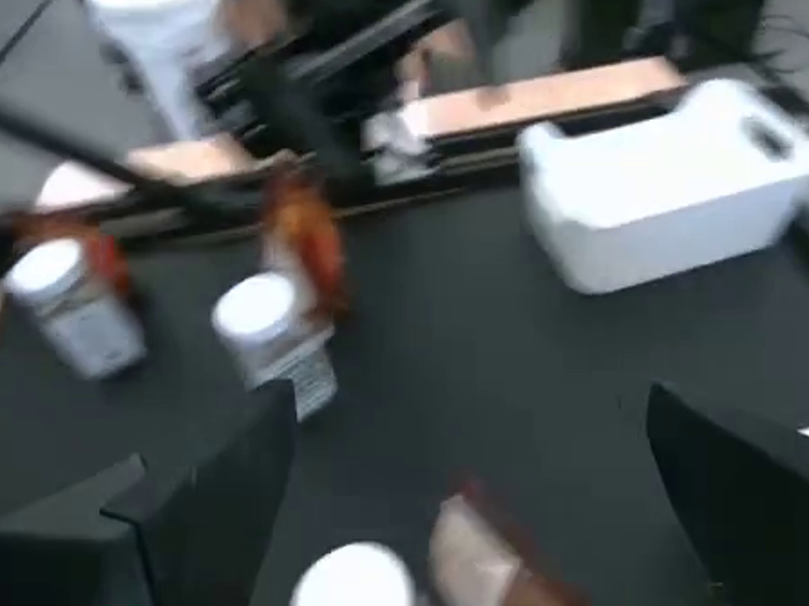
Which direction, left or right as seen in the image, should the white-lidded jar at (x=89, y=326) be nudged to get it farther from the white lid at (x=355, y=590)?
Answer:
Left
Would pulling the white lid toward the white-lidded jar mean dragging it to the right in the image?
Answer:
No
Using a camera frame where z increases straight out from the lens, is the z value of the white lid smaller than that of the white-lidded jar?
Answer:
Yes
Towing the white-lidded jar and the white lid away from the lens together, is the white lid the trailing one?
Answer:
Yes
